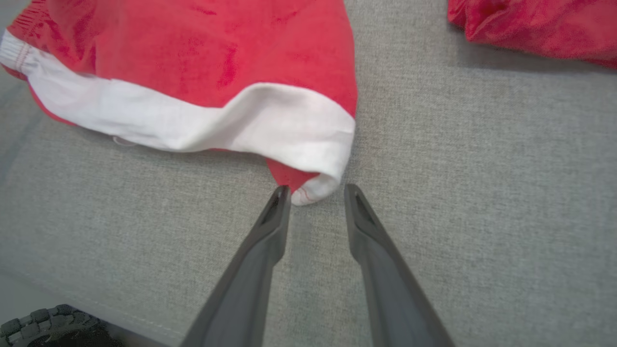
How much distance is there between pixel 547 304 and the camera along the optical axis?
0.096 metres

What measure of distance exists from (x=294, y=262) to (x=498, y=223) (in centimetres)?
9.4

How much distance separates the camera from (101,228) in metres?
0.139

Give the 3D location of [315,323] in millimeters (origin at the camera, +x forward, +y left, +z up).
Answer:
(108, -3, -69)

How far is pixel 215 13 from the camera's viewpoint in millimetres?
129

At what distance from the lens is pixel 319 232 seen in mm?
113

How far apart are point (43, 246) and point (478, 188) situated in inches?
10.32

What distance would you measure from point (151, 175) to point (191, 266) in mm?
58

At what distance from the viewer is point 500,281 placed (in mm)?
100

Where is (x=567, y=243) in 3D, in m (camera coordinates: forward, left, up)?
(0.100, -0.115, -0.032)

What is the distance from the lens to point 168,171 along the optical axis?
0.444 feet

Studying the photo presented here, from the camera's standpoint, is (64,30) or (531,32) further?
(64,30)

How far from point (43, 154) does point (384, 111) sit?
0.231 meters

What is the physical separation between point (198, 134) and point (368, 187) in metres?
0.082

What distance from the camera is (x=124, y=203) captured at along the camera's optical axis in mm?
138

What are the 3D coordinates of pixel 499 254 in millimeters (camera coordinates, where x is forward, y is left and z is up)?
(103, -84, -36)

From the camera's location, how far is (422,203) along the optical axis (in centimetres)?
11.0

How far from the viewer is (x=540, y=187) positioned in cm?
10.6

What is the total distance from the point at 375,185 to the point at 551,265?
83 mm
